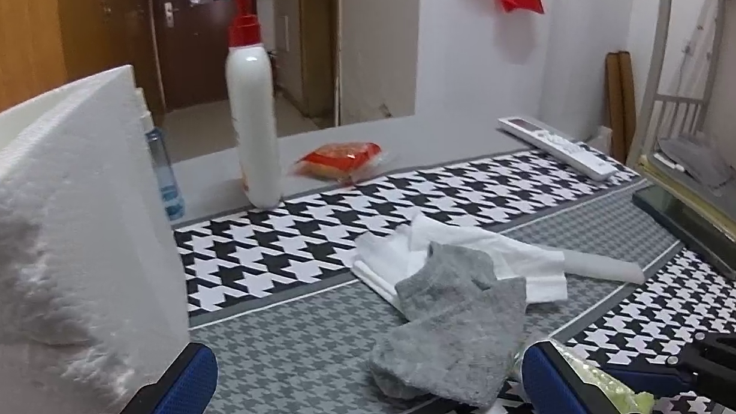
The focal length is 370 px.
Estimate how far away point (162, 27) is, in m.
2.68
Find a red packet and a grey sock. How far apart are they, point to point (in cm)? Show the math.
Red packet: at (342, 159), depth ≈ 36.4 cm
Grey sock: at (450, 336), depth ≈ 19.3 cm
Offset across the image ≈ 15.0 cm
Depth offset = 36.4 - 19.3 = 17.1 cm
Total distance = sqrt(offset across the image^2 + depth offset^2) = sqrt(15.0^2 + 17.1^2) = 22.7 cm
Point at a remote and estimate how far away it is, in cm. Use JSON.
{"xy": [564, 147], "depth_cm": 41.9}
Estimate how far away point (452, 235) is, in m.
0.27
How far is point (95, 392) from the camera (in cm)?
7.8
